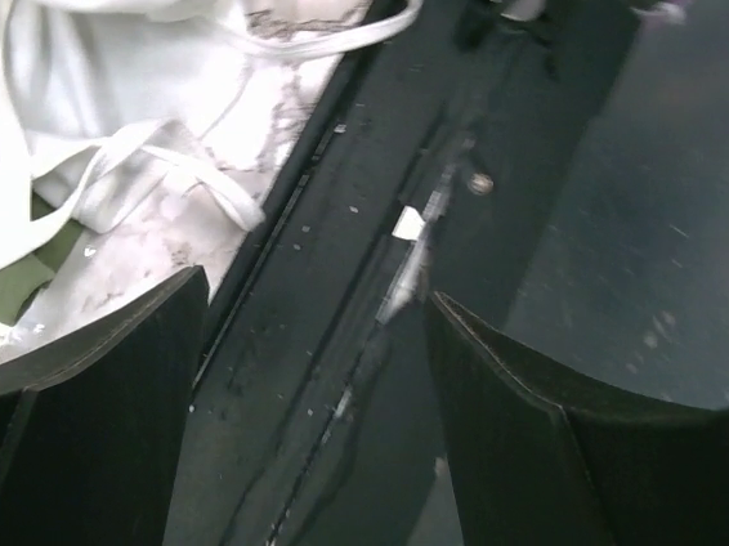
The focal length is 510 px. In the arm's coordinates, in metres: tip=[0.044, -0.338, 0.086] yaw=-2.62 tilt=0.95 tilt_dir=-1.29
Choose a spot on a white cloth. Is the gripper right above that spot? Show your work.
White cloth: pixel (75, 49)
Spot straight below the gripper: (263, 293)
Offset right in the picture: about -0.071 m
Offset up in the picture: about 0.087 m
Picture right, in the arm's axes = (cos(yaw), sin(yaw)) = (cos(-2.62), sin(-2.62)) = (-0.867, -0.498)
Picture up, in the arm's axes = (-sin(yaw), cos(yaw)) = (0.498, -0.867)
Move = offset right * picture right + offset up * picture up = -0.071 * (-0.867, -0.498) + 0.087 * (0.498, -0.867) = (0.105, -0.040) m
Target = tip + move = (0.044, -0.338) + (0.105, -0.040) = (0.149, -0.378) m
Distance to move = sqrt(0.105^2 + (-0.040)^2) = 0.112 m
Lined up (within 0.02 m)? 0.112 >= 0.02, so no
